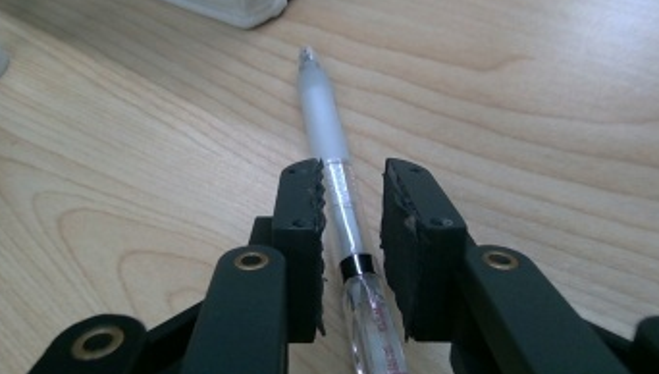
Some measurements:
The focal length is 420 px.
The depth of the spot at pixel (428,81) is 14.7 cm.
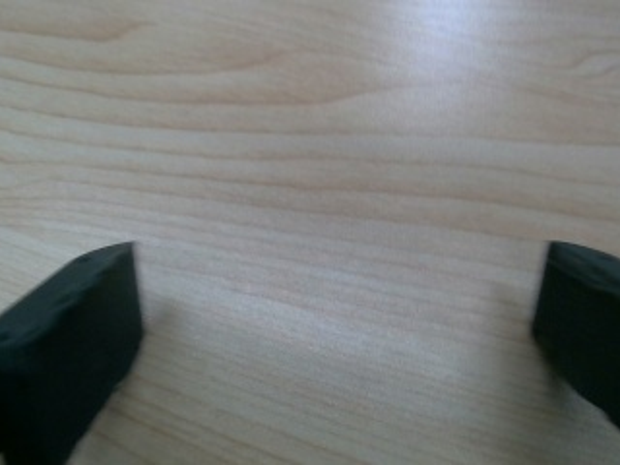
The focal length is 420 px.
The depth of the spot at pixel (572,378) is 7.9 cm.
